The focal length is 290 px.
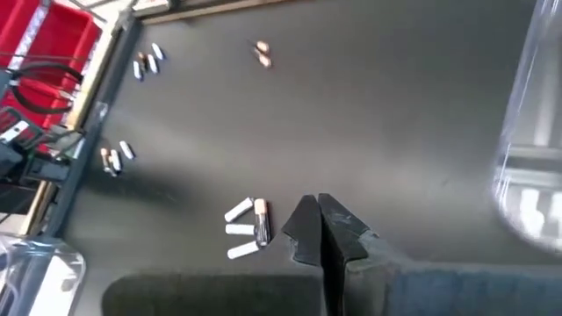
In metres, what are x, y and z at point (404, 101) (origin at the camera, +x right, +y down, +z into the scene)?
(0.118, -0.058, 0.283)

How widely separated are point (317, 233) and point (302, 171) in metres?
0.24

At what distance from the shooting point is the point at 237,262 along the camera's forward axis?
33.0 centimetres

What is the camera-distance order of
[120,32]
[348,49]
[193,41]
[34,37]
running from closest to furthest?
[348,49], [193,41], [120,32], [34,37]

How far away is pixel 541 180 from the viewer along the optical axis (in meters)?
0.21

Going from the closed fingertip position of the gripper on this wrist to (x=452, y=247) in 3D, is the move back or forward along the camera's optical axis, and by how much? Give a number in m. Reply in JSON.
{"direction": "forward", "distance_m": 0.121}

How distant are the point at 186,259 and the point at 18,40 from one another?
210.3 cm

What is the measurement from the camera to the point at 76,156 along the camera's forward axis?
1.901 feet

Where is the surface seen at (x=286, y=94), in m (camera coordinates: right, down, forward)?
(0.001, -0.083, 0.363)

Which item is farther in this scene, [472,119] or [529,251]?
[472,119]

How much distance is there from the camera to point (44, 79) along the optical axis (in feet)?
5.90

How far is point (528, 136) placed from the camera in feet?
0.74

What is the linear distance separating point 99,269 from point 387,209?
1.524 feet

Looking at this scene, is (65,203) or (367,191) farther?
(65,203)

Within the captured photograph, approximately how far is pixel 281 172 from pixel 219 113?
0.15m

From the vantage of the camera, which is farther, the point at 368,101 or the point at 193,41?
the point at 193,41

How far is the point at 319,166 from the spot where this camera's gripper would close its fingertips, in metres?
0.20

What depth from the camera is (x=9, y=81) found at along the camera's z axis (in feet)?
3.75

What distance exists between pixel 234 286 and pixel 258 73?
1.279ft

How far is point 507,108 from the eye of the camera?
0.777 feet

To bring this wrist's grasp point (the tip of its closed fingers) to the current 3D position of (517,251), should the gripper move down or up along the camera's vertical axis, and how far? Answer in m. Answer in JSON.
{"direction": "down", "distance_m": 0.049}

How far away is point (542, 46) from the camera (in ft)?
0.77

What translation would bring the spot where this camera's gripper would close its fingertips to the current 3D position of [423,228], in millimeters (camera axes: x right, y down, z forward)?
(108, 41, 135)

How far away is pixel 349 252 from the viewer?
0.07 metres

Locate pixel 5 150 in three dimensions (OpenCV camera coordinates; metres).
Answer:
(-0.380, -0.013, 0.384)

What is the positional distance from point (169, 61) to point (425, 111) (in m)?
0.45

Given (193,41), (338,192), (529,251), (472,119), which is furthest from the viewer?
(193,41)
